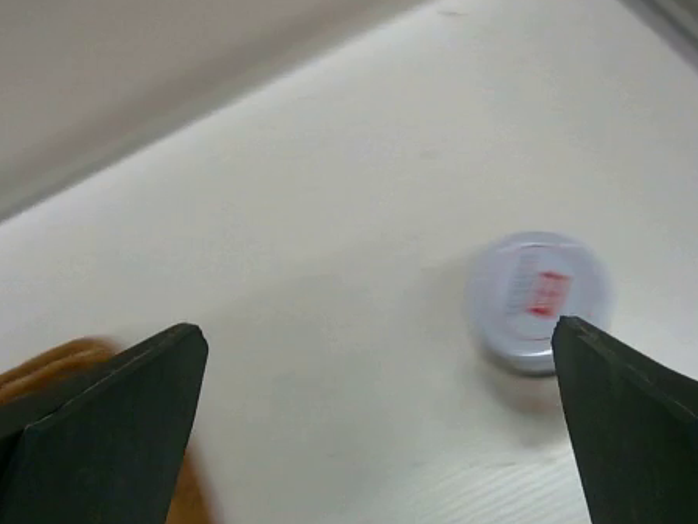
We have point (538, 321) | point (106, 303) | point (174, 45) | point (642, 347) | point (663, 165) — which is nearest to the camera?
point (538, 321)

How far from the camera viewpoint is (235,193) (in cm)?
45.4

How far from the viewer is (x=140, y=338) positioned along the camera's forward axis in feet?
1.373

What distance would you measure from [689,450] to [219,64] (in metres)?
0.485

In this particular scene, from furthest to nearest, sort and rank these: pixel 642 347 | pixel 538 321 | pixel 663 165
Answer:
1. pixel 663 165
2. pixel 642 347
3. pixel 538 321

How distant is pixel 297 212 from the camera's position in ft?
1.413

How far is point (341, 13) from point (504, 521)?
0.397m

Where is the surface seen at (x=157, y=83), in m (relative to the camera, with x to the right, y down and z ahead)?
(-0.150, -0.141, 0.493)

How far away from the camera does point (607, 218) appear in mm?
362

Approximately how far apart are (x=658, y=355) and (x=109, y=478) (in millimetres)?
298

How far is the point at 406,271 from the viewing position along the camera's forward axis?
15.16 inches

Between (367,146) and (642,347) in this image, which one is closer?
(642,347)

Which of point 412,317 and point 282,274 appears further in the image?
point 282,274

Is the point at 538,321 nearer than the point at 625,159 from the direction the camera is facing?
Yes

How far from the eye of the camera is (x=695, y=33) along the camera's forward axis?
416mm

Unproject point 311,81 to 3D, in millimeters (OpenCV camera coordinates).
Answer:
(-29, -143, 488)

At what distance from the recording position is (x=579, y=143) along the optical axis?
39.3 centimetres

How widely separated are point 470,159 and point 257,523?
0.261 meters

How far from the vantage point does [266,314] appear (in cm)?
39.9

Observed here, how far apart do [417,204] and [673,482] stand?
332mm

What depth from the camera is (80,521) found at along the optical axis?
0.096 meters

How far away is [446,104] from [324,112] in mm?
94

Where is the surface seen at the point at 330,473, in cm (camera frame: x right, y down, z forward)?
(-1.0, 11.7, 34.1)
